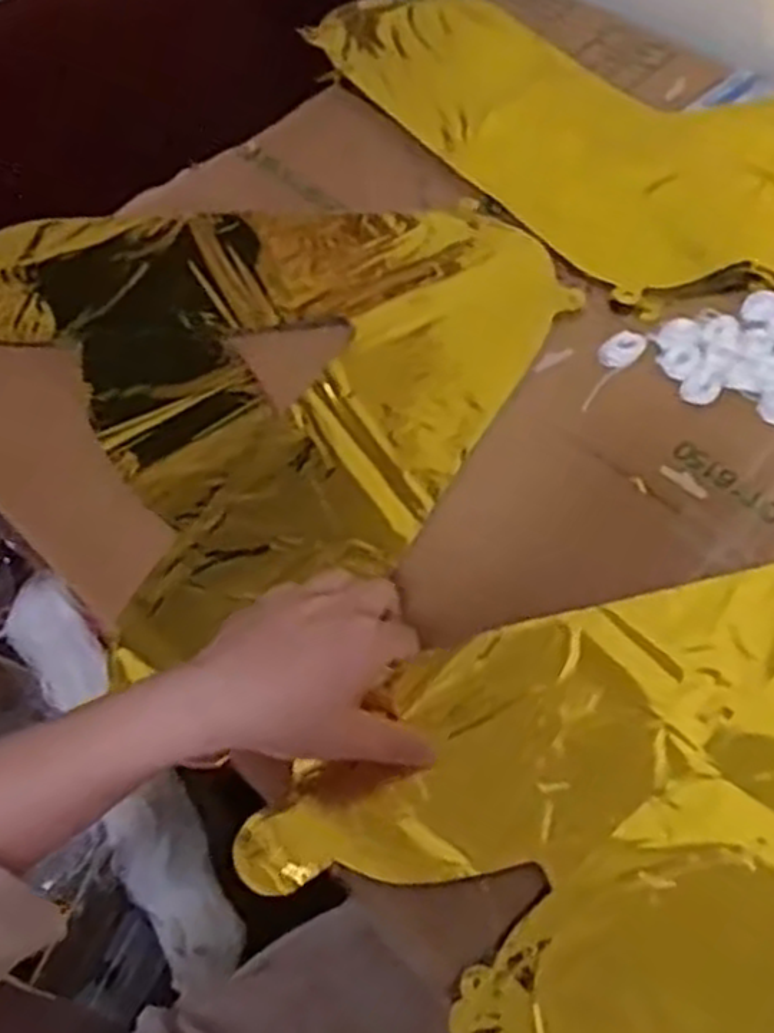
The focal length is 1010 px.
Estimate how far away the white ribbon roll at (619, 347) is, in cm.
56.5
